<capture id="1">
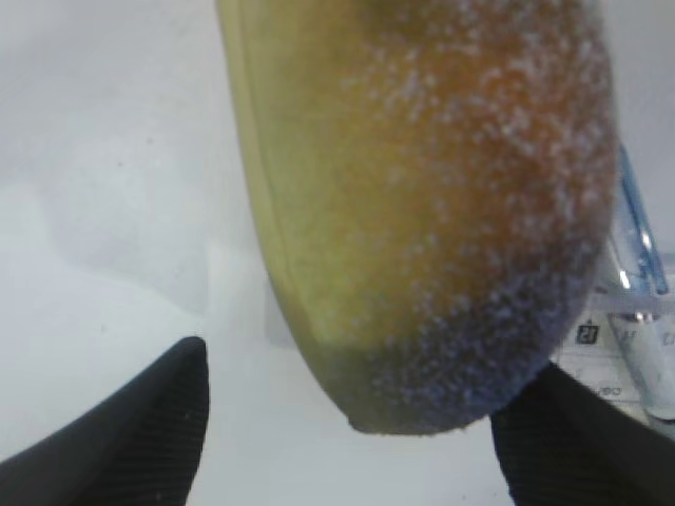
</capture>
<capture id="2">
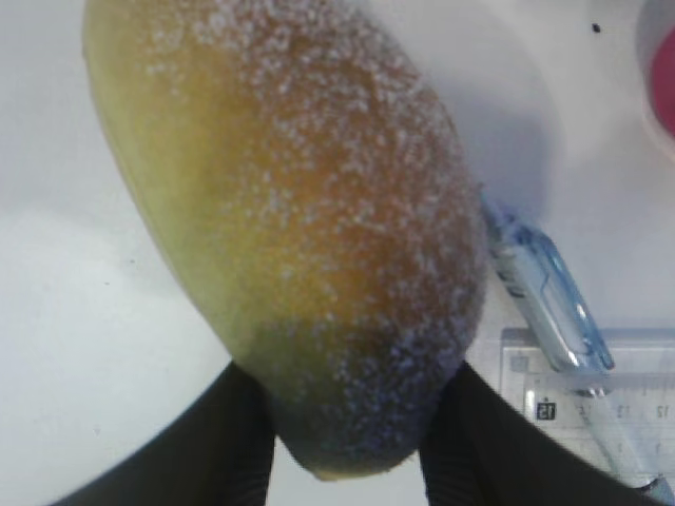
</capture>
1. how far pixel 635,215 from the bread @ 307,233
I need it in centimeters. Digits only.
10.4
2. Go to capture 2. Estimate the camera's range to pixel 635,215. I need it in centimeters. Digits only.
13.8
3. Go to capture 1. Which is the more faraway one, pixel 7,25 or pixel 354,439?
pixel 354,439
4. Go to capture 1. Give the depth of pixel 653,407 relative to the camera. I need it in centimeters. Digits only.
14.0
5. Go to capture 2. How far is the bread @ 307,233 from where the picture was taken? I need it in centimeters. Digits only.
7.5
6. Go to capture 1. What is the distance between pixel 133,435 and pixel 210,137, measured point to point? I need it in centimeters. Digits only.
7.3
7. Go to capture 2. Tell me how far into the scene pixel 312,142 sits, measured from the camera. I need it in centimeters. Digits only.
7.5
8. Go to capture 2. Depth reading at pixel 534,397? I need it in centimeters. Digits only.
14.4
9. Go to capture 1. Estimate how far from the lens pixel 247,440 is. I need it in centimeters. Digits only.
15.4
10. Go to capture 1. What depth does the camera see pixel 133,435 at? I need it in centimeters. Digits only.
8.1
